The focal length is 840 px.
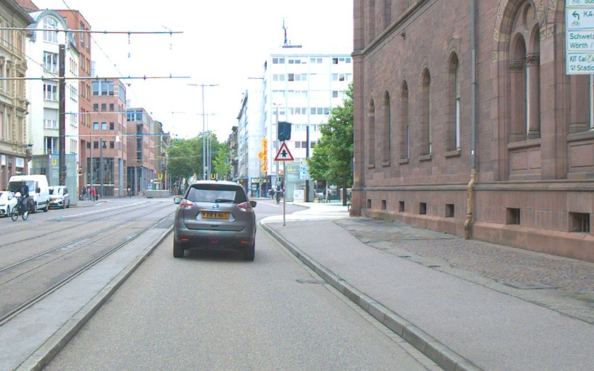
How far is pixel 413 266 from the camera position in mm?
14901

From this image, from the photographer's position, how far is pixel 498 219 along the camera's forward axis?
21.0 m

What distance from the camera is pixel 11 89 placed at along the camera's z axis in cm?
6738

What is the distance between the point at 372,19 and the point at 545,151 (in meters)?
20.3

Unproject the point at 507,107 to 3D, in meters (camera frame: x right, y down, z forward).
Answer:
(5.12, -1.80, 21.07)

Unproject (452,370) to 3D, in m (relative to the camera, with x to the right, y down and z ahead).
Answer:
(1.33, 1.52, 7.37)

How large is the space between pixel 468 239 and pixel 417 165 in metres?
8.85

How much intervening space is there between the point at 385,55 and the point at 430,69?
661 centimetres

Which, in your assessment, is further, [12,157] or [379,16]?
[12,157]

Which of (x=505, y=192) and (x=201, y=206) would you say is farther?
(x=505, y=192)

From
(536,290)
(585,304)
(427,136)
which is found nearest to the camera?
(585,304)

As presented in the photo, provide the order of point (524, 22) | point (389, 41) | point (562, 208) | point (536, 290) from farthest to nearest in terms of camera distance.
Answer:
1. point (389, 41)
2. point (524, 22)
3. point (562, 208)
4. point (536, 290)

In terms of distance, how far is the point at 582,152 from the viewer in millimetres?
17162

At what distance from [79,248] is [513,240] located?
978 centimetres

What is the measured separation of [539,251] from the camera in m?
17.0

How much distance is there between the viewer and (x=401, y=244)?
19.8 m

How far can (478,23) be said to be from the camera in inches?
896

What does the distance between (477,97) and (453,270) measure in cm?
973

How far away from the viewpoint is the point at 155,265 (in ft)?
50.1

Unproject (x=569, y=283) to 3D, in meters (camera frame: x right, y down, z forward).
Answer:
(3.72, 1.28, 11.87)

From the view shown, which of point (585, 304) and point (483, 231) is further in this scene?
point (483, 231)

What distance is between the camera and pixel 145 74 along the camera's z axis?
3356 centimetres

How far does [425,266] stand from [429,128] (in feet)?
47.9
